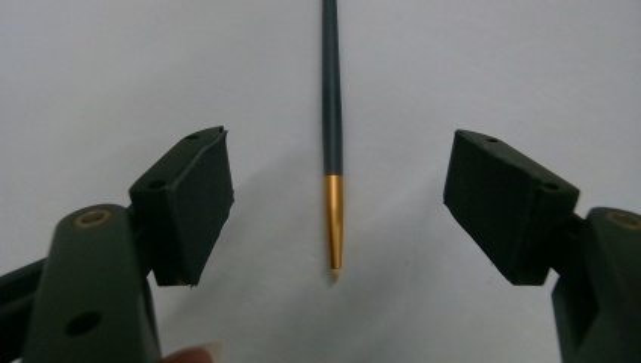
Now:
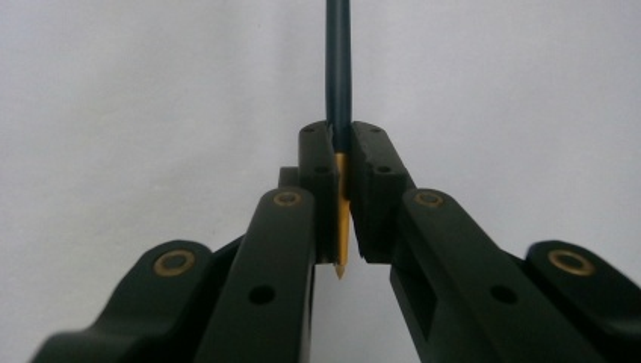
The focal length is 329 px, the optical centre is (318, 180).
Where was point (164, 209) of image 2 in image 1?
[368, 222]
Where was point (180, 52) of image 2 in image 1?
[404, 71]
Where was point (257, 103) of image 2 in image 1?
hidden
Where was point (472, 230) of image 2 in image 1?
on the gripper
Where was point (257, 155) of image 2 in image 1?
hidden
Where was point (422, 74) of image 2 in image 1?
[639, 133]
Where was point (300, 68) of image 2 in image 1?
[515, 107]
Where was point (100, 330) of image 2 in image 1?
on the gripper
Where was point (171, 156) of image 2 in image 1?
[383, 171]
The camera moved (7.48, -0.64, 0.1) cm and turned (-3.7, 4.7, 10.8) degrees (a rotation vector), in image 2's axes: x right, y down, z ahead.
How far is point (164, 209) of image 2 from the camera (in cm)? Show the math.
Same point in image 1: (368, 222)
Lens distortion: small
Corrected for the turn = (368, 222) rotated by (3.7, -4.7, -10.8) degrees = (346, 193)
Parallax in x = 346 - 164 = 182 px
Pixels from centre = 346 - 318 = 28 px
Depth = (focal length * move right - pixels from centre * move ahead) / parallax = (329 * 7.48 - 28 * 0.1) / 182 = (2460.92 - 2.8) / 182 = 2458.12 / 182 = 13.5 cm
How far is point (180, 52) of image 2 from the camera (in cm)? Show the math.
Same point in image 1: (404, 71)
Lens distortion: small
Corrected for the turn = (404, 71) rotated by (3.7, -4.7, -10.8) degrees = (354, 37)
Parallax in x = 354 - 180 = 174 px
Pixels from centre = 354 - 318 = 36 px
Depth = (focal length * move right - pixels from centre * move ahead) / parallax = (329 * 7.48 - 36 * 0.1) / 174 = (2460.92 - 3.6) / 174 = 2457.32 / 174 = 14.1 cm
